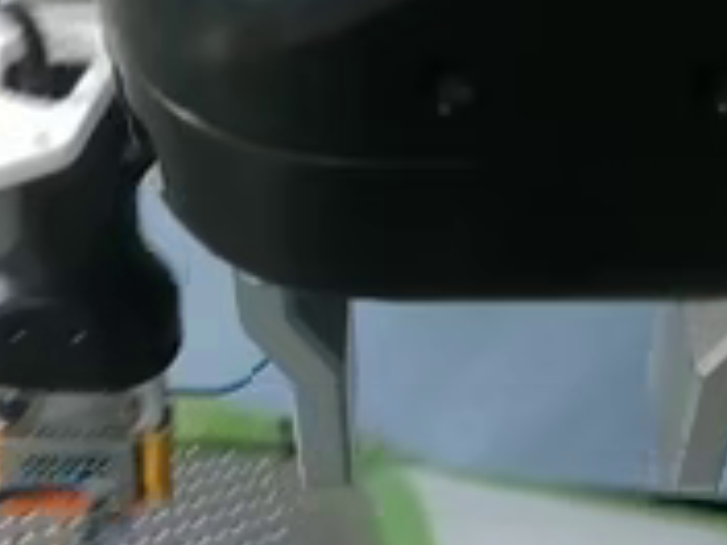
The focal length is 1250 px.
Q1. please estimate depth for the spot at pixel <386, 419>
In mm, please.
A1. 827 millimeters

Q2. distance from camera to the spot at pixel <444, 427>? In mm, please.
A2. 840 millimeters

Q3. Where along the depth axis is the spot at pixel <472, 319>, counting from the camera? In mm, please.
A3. 963 millimeters

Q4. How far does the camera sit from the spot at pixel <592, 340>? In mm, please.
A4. 969 millimeters

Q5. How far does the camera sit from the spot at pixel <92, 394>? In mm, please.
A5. 409 millimeters

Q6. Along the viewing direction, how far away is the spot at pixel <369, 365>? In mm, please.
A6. 881 millimeters

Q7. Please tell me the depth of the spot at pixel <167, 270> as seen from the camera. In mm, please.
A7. 414 millimeters

